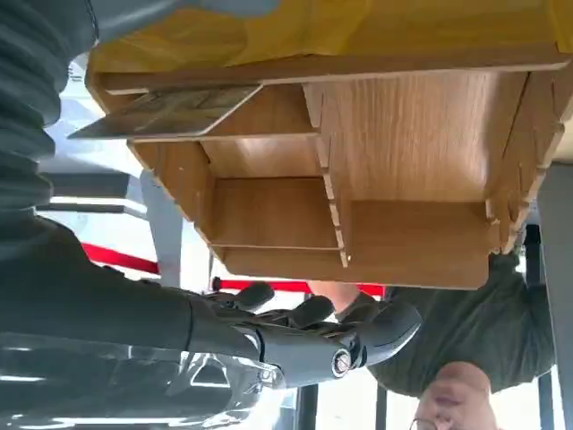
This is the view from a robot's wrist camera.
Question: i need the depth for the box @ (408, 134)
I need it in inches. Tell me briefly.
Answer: Maybe 8.8 in.

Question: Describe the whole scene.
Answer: A wooden box with dividers appears near the top of an upside-down view, next to a yellow surface, with a flat greyish piece sticking out at its left. A dark robotic hand and arm reach in from the left side. Behind them, a person in a dark shirt appears upside down, with bright areas and a red strip in the background.

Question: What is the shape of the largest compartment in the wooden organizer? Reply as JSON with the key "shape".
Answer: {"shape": "rectangular"}

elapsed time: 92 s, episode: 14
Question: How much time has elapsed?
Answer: The elapsed time is 92 s.

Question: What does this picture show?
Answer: An upside-down view of a dark robotic hand near a divided wooden box, with a person in a dark shirt in the background.

